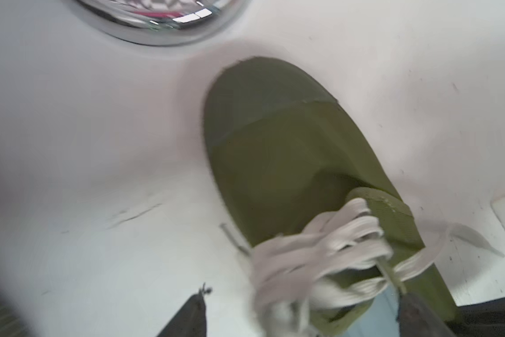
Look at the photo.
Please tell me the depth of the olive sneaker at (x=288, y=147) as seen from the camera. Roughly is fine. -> 7in
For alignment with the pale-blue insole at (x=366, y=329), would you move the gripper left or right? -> right
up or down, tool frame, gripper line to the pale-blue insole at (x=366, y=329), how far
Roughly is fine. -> down: 5in
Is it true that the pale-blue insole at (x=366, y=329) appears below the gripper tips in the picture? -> yes
